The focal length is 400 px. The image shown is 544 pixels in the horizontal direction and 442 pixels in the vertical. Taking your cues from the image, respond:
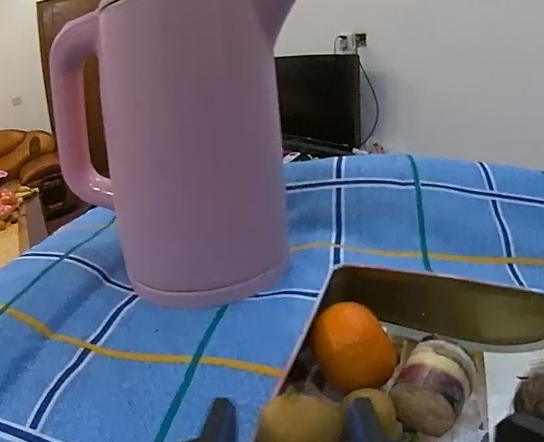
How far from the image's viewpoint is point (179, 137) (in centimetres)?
24.5

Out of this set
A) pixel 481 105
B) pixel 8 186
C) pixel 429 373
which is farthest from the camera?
pixel 8 186

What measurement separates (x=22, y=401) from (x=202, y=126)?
19.9 cm

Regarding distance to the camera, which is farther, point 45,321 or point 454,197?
point 454,197

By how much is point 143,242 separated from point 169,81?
114 millimetres

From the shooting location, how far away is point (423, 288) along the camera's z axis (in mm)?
217

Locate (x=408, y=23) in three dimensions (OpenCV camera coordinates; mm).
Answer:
(568, -896, 1530)

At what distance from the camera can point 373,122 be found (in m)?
1.82

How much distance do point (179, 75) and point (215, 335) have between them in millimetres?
164

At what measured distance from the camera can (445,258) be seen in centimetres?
31.9

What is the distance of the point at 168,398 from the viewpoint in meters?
0.19

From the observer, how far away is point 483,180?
370 mm

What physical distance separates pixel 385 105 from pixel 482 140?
1.630 ft

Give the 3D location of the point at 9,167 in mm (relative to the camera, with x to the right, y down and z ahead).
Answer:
(-2264, -594, 2925)

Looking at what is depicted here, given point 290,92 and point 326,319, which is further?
point 290,92

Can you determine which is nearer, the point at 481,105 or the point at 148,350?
the point at 148,350

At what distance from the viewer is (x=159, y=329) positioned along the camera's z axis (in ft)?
0.83

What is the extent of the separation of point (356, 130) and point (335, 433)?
1.78m

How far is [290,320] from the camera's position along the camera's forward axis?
25.6cm

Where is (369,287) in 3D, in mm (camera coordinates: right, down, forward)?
(58, 39, 229)

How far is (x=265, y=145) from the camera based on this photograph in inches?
10.90

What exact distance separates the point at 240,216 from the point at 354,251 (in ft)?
0.38

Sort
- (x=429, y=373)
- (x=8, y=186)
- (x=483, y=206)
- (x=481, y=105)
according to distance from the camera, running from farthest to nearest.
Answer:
(x=8, y=186) → (x=481, y=105) → (x=483, y=206) → (x=429, y=373)
